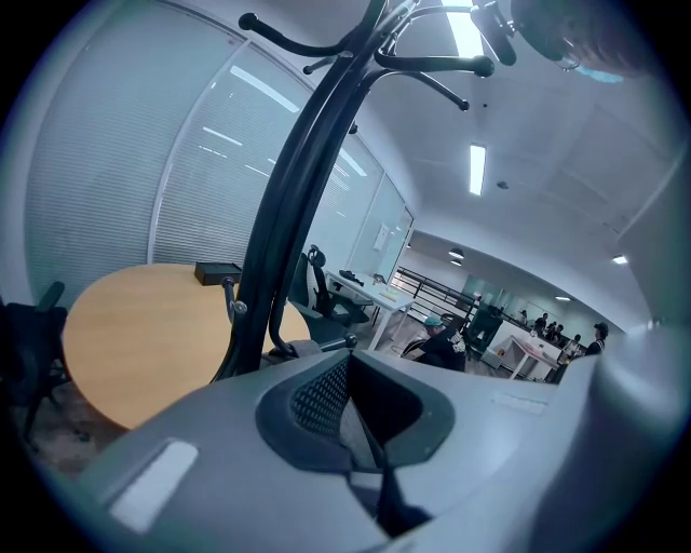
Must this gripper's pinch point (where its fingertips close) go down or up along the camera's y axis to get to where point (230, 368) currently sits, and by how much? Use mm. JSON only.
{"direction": "down", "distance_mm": 35}

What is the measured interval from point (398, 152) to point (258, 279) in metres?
2.84

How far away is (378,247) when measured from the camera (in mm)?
2803

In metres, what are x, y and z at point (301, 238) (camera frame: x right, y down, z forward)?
(-0.041, -0.032, 0.143)

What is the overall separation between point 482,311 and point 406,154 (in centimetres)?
347.9

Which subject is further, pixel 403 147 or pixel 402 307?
pixel 403 147

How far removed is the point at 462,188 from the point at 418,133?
1381 millimetres

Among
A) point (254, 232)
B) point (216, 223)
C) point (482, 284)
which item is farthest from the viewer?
point (482, 284)

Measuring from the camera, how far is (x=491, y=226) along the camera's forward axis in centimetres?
268.7

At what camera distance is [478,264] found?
3652 mm

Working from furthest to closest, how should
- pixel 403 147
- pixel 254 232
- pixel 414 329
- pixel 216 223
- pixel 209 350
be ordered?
pixel 414 329
pixel 403 147
pixel 216 223
pixel 209 350
pixel 254 232

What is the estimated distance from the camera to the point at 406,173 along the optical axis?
2.49m

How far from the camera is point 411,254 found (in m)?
4.75

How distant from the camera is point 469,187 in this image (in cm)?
231.6

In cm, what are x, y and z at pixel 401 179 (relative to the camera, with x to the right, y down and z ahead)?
(89.9, -157.4, 243.2)

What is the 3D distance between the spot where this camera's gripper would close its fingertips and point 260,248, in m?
0.10

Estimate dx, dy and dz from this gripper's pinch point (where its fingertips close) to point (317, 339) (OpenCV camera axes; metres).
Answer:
(-0.216, 0.414, 0.981)

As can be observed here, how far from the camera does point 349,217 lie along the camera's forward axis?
191.6 centimetres

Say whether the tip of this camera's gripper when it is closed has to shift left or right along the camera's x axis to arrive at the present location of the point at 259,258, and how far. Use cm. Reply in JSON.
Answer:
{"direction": "left", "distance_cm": 7.7}

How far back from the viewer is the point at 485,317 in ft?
9.37

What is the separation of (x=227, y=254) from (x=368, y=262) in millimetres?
2120

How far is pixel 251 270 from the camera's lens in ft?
0.39

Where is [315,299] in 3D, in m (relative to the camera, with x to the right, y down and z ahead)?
(-0.341, 0.283, 1.724)

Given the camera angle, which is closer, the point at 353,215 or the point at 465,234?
the point at 353,215

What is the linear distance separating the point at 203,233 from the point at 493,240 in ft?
14.61

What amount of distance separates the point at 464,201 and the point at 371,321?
3.06 metres

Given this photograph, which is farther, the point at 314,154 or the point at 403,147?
the point at 403,147
